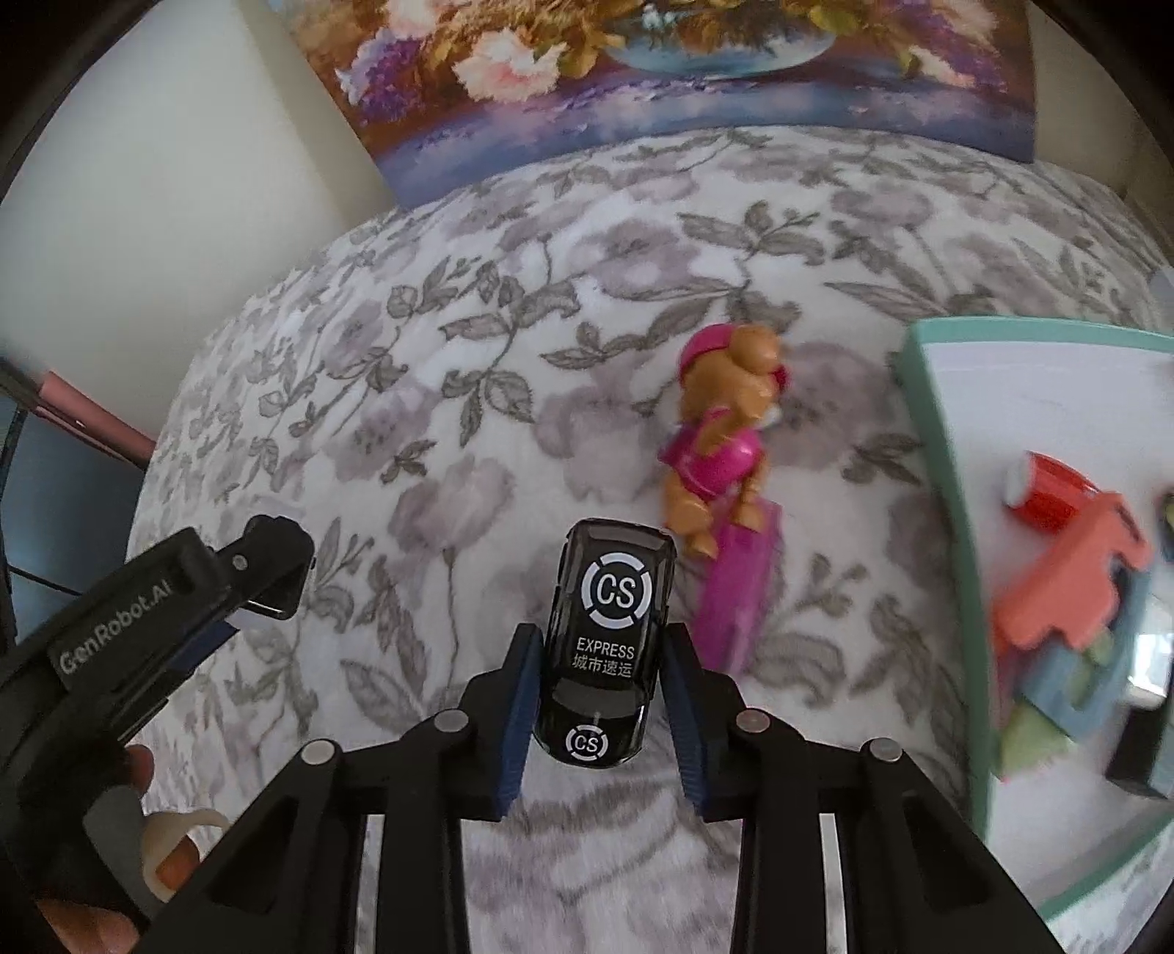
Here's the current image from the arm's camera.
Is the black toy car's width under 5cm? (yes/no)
yes
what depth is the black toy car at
about 10.3cm
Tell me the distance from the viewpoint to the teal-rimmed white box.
about 11.1cm
